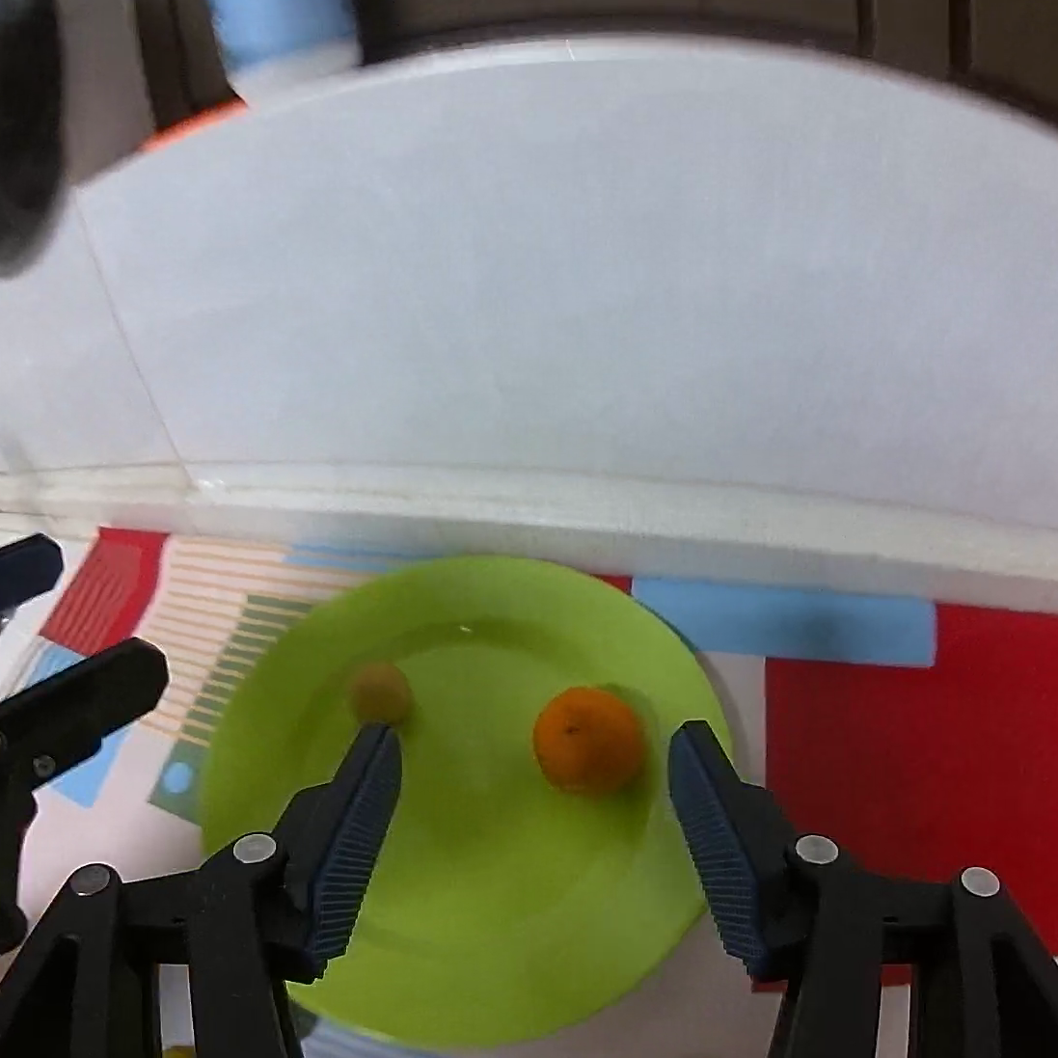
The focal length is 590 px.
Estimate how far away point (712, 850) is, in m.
0.088
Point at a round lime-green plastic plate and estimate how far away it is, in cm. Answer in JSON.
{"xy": [430, 972], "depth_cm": 17.2}
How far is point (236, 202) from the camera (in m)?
0.191
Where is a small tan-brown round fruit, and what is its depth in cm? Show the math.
Location: (382, 690)
Opposite edges: (350, 695), (413, 695)
Apparent size = 413 - 350 = 63 px
Real size: about 2.7 cm
Distance = focal length * real size / apparent size = 590 * 2.7 / 63 = 25.3 cm
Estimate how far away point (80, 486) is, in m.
0.349
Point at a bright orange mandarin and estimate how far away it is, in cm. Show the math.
Location: (589, 741)
Opposite edges: (532, 742), (646, 742)
Apparent size = 646 - 532 = 114 px
Real size: about 4.2 cm
Distance = focal length * real size / apparent size = 590 * 4.2 / 114 = 21.7 cm
